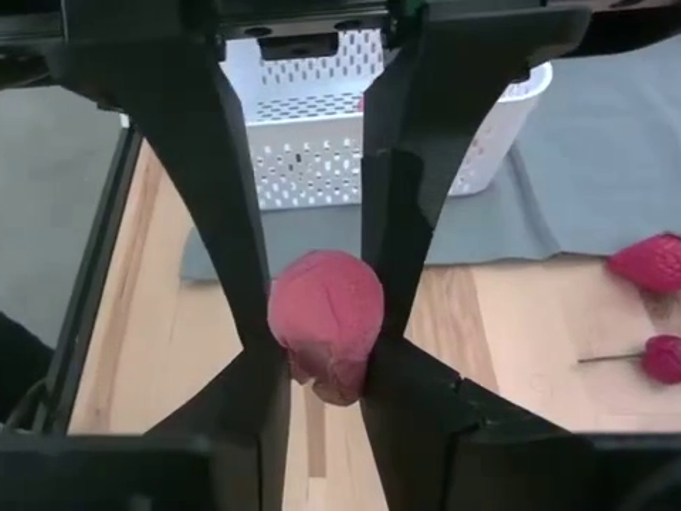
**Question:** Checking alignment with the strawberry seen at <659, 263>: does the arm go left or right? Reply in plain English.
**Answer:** With the gripper as reference, the strawberry seen at <659, 263> sits to the right.

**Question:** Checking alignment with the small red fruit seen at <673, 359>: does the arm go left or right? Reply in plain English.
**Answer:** With the gripper as reference, the small red fruit seen at <673, 359> sits to the right.

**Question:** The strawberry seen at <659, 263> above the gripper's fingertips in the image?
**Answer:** Yes.

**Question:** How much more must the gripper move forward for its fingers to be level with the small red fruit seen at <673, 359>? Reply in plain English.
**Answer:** Moving straight along its axis, the tool tip reaches the level of the small red fruit seen at <673, 359> after 3.7 inches.

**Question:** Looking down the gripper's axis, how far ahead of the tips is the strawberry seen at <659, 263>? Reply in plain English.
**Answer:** In the gripper's forward direction, the gap from the tips to the strawberry seen at <659, 263> measures 5.1 inches.

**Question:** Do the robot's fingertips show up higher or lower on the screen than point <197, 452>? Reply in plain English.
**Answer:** The robot's fingertips are higher in the image.

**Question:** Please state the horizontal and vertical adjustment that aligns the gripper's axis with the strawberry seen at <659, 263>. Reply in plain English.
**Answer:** The alignment correction needed for the strawberry seen at <659, 263> in the tool frame is 7.5 inches right and 1.2 inches down.

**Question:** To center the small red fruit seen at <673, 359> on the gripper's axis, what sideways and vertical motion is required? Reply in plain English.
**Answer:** To line the gripper up with the small red fruit seen at <673, 359> in its own frame, it should move 7.1 inches right and 2.6 inches down.

